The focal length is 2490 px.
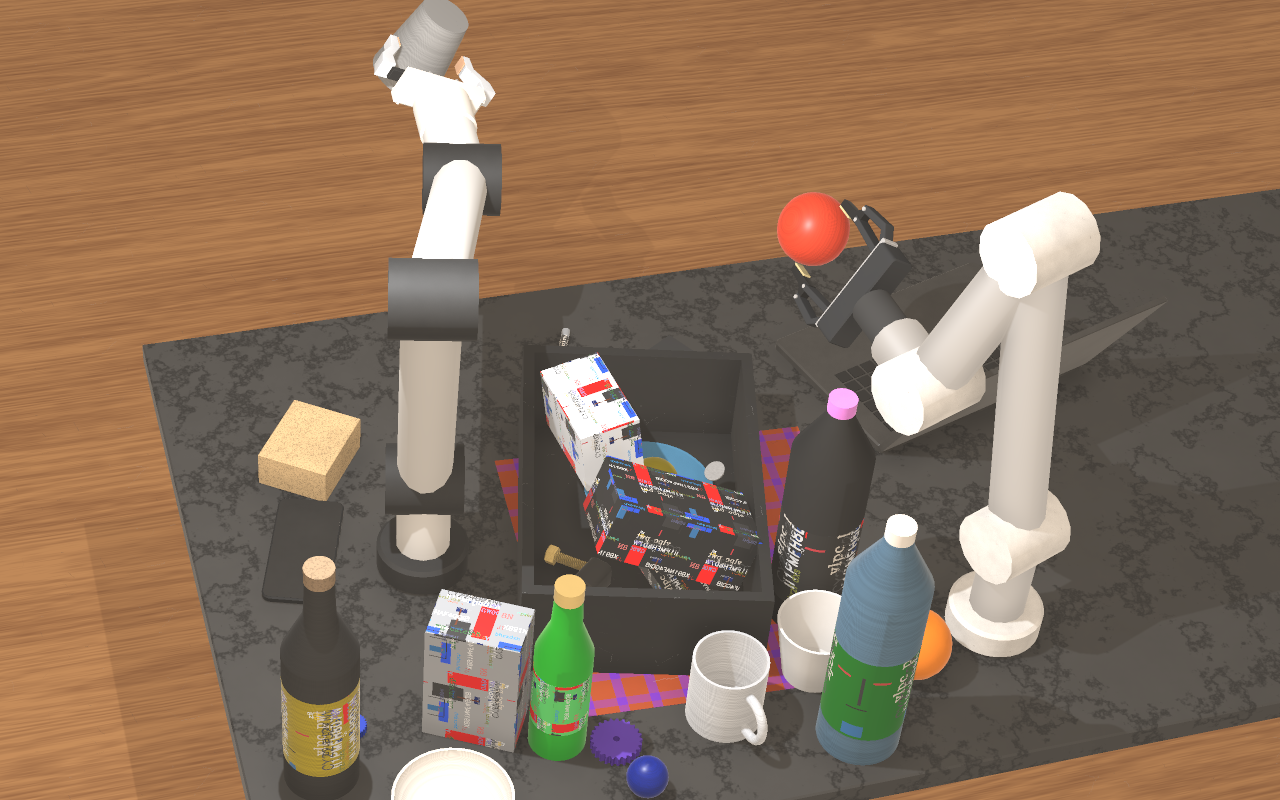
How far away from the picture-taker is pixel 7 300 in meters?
4.129

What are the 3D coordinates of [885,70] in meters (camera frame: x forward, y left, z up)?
(4.808, -0.474, 0.636)

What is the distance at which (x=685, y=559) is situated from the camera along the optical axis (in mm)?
2611

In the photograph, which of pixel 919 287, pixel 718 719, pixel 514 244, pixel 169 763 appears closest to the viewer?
pixel 718 719

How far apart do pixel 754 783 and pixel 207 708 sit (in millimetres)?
1237

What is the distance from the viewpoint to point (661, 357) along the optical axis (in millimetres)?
2820

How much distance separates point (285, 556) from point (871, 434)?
0.700 metres

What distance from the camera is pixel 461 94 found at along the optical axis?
8.874 ft

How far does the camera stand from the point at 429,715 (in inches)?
99.63

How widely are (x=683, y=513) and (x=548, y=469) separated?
0.936 feet

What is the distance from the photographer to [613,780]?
8.288 ft

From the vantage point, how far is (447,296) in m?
2.271

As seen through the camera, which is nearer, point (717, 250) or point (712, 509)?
point (712, 509)

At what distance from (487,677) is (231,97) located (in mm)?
2347

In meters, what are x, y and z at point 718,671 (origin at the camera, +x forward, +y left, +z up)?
(2.612, -0.082, -0.285)

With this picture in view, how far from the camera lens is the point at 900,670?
2.471 metres

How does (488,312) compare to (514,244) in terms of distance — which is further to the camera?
(514,244)
